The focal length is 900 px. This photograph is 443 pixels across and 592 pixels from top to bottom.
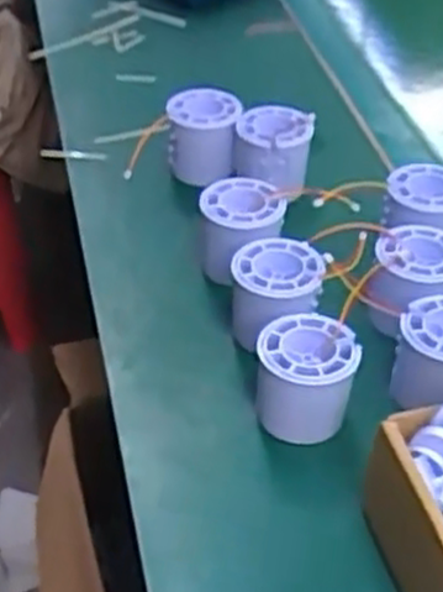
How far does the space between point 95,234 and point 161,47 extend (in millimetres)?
302

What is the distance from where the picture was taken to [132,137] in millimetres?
738

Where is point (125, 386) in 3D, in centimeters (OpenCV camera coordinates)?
(-5.8, 5.4, 53.5)

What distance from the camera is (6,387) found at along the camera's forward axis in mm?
1634

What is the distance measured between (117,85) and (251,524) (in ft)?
1.56

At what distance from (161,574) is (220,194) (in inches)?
10.29

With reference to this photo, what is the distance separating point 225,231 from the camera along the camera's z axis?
58.5 centimetres

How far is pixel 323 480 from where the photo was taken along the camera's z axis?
1.641ft

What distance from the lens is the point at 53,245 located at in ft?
4.43

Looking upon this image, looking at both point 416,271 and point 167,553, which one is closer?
point 167,553

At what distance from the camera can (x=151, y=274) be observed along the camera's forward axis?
0.63 m

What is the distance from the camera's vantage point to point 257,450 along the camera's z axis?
508mm

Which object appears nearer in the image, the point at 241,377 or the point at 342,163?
the point at 241,377

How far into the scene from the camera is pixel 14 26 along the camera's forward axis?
1.23 meters

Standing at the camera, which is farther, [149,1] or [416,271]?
[149,1]

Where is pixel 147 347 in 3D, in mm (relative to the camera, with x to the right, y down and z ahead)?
(-47, 33, 567)

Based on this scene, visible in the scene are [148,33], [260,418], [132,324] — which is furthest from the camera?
[148,33]

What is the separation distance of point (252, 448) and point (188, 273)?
0.16 metres

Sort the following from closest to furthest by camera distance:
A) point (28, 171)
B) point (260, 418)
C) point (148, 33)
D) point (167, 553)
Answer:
point (167, 553) → point (260, 418) → point (148, 33) → point (28, 171)

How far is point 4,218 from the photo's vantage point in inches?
53.68

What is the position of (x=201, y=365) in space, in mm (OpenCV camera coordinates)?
(-12, 43, 557)

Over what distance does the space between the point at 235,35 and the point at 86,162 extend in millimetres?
245

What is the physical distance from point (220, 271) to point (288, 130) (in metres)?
0.12
